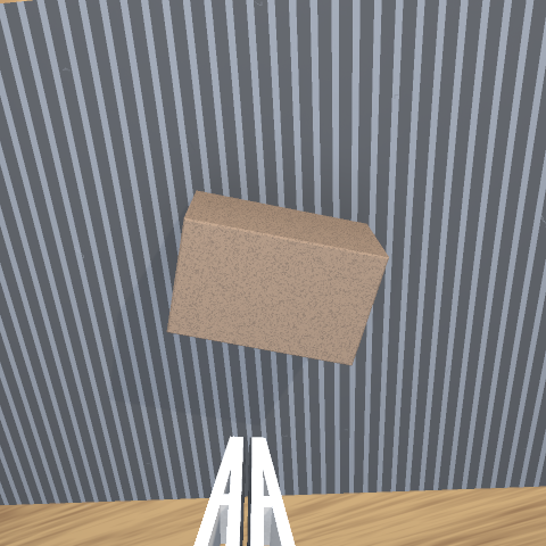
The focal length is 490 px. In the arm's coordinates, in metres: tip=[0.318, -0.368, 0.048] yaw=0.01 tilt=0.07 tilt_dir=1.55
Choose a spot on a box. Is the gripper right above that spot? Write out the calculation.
Box: pixel (274, 279)
Spot straight below the gripper: (250, 300)
Gap right in the picture: about 0.010 m
Gap up in the picture: about 0.012 m
Picture right, in the arm's axes = (cos(yaw), sin(yaw)) = (cos(0.01), sin(0.01)) = (1.000, 0.010)
Picture up, in the arm's axes = (-sin(yaw), cos(yaw)) = (-0.010, 1.000)
Move = gap right * picture right + gap up * picture up = 0.010 * (1.000, 0.010) + 0.012 * (-0.010, 1.000) = (0.010, 0.012) m
New position = tip + move = (0.318, -0.368) + (0.010, 0.012) = (0.328, -0.356) m
Distance to move = sqrt(0.010^2 + 0.012^2) = 0.016 m
Lined up (within 0.02 m)? 0.016 < 0.02, so yes
